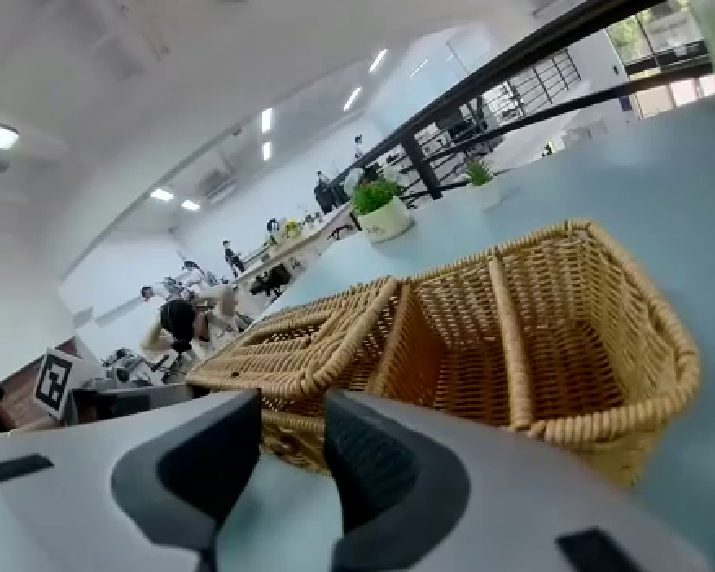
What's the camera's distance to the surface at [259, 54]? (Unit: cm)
199.7 cm

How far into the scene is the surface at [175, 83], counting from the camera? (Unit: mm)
1714 mm

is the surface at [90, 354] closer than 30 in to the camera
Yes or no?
no

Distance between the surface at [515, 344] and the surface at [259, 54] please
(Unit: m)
3.475 m

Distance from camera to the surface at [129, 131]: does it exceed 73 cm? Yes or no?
yes

